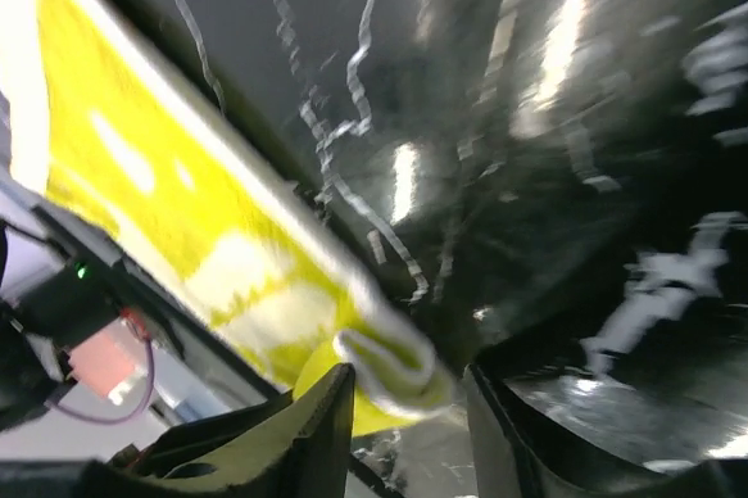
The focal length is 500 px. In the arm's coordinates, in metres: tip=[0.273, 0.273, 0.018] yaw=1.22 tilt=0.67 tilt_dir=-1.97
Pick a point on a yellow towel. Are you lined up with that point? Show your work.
Yellow towel: at (118, 141)
Where the gripper would land if it went straight down: (423, 358)
Error right in the picture ≈ -0.128 m
Error up in the picture ≈ 0.033 m
Picture right, in the arm's axes = (cos(yaw), sin(yaw)) = (cos(1.22), sin(1.22)) = (0.344, 0.939)
Picture up, in the arm's axes = (-sin(yaw), cos(yaw)) = (-0.939, 0.344)
Move = error right * picture right + error up * picture up = -0.128 * (0.344, 0.939) + 0.033 * (-0.939, 0.344) = (-0.075, -0.109) m
Target = tip + move = (0.273, 0.273) + (-0.075, -0.109) = (0.198, 0.164) m
Distance to move = sqrt((-0.075)^2 + (-0.109)^2) = 0.132 m
Lined up (within 0.02 m)? 0.132 >= 0.02, so no
